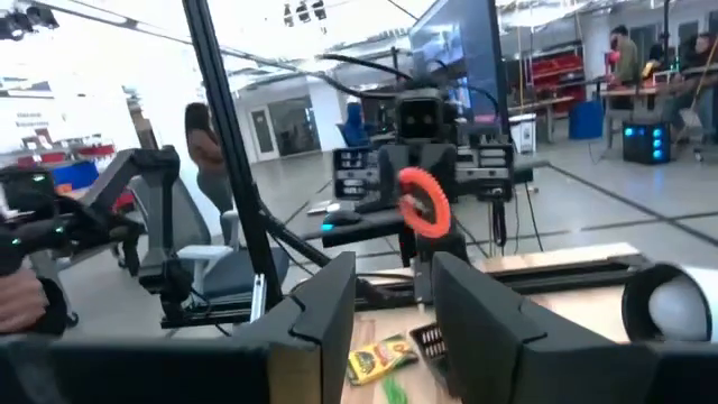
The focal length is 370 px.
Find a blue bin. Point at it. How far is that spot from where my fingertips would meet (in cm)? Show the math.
Where the fingertips would meet: at (395, 266), depth ≈ 10.9 cm
Blue bin: at (587, 112), depth ≈ 538.5 cm
Ahead = object depth - fingertip depth = 538.5 - 10.9 = 527.6 cm
Right of the fingertips ≈ 337.1 cm
Down from the fingertips ≈ -137.2 cm
Straight-line distance = sqrt(ahead^2 + right^2 + down^2) = sqrt(527.6^2 + 337.1^2 + (-137.2)^2) = 641.0 cm
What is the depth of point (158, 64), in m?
4.36
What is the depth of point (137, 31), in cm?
427.3
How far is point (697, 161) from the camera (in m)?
4.08
